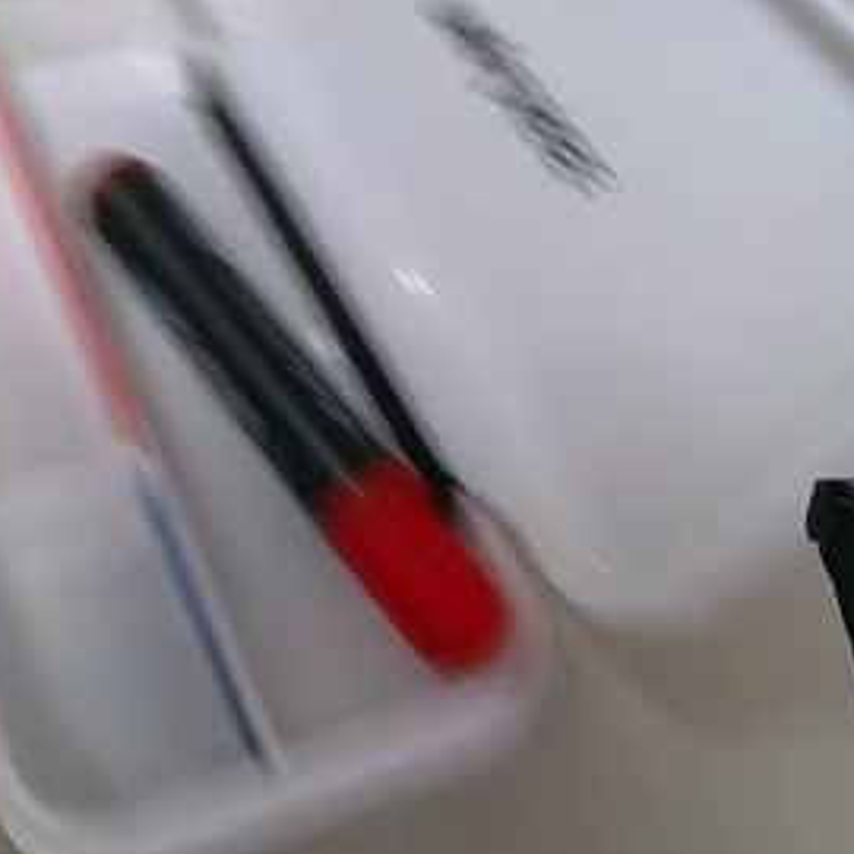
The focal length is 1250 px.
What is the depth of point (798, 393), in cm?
16.0
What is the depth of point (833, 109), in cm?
15.8
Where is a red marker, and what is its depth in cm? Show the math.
Position in the image: (365, 495)
Edges: (256, 445), (331, 388)
Apparent size = √((331 − 256)² + (445 − 388)²) = 94 px
Actual size ≈ 1.6 cm
Distance from the camera = focal length × actual size / apparent size = 1250 × 1.6 / 94 = 21.3 cm
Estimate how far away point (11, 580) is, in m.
0.208
